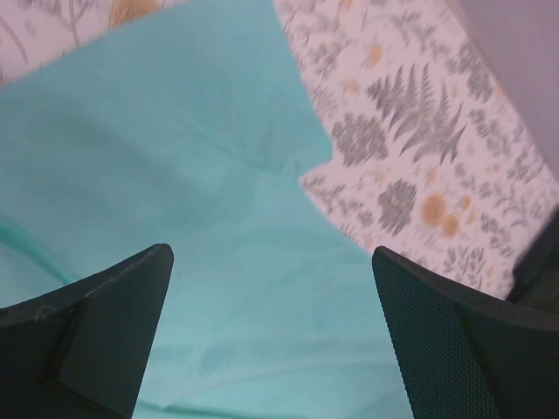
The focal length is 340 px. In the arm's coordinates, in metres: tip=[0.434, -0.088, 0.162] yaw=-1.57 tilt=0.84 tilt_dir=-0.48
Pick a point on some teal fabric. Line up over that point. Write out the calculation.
Teal fabric: at (173, 133)
Going straight down, the gripper lands at: (187, 209)
Gap right in the picture ≈ -0.009 m
Gap up in the picture ≈ 0.061 m
Picture right, in the arm's axes = (cos(yaw), sin(yaw)) = (cos(-1.57), sin(-1.57)) = (0.001, -1.000)
Picture up, in the arm's axes = (-sin(yaw), cos(yaw)) = (1.000, 0.001)
Move = gap right × picture right + gap up × picture up = -0.009 × (0.001, -1.000) + 0.061 × (1.000, 0.001) = (0.061, 0.009) m
Target = tip + move = (0.434, -0.088) + (0.061, 0.009) = (0.495, -0.079) m
Length of the move = √(0.061² + 0.009²) = 0.062 m
Lined up already (within 0.02 m)? 0.062 ≥ 0.02, so no
